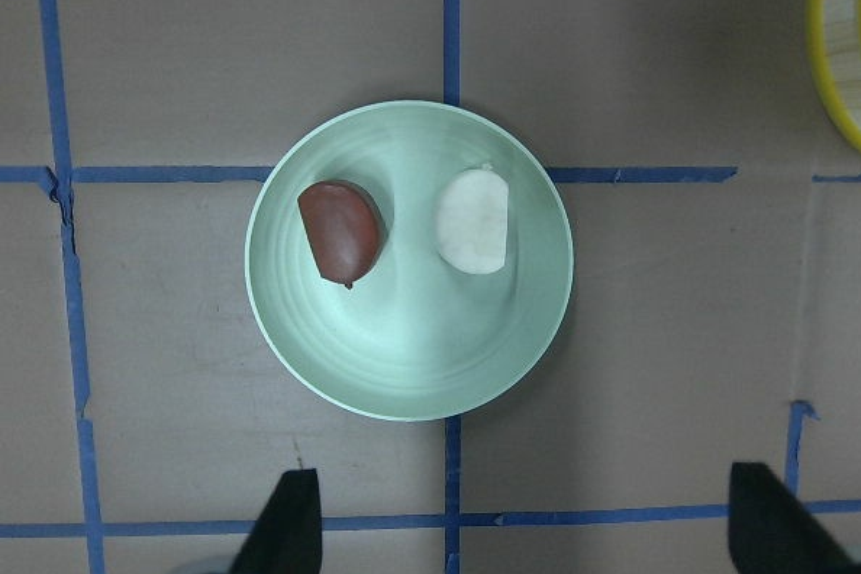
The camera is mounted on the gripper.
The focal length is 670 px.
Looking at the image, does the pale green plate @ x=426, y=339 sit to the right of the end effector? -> nope
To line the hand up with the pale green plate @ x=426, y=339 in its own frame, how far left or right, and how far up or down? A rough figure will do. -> 0.04 m to the left; 0.04 m down
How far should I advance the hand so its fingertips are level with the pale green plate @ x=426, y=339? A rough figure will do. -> 0.28 m
